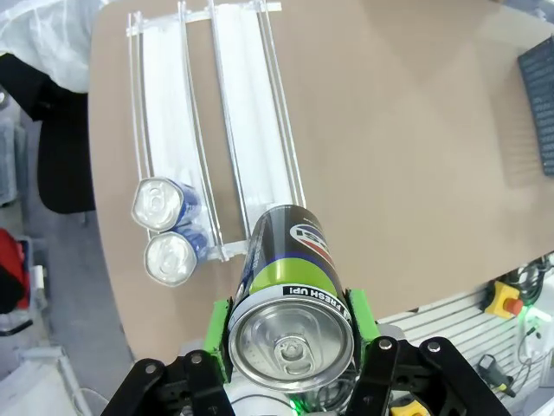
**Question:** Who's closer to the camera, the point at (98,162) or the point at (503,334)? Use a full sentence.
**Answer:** Between the point at (503,334) and the point at (98,162), the nearer to the camera turns out to be the point at (98,162).

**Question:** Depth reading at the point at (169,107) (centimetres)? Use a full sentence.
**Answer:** The point at (169,107) is at a depth of 40.1 centimeters.

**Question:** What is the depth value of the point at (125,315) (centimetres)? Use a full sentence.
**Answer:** Seen from the camera, the point at (125,315) lies at a depth of 40.7 centimeters.

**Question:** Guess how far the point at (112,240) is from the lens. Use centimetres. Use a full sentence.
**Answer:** Looking through the camera, the point at (112,240) is about 40.1 centimeters away.

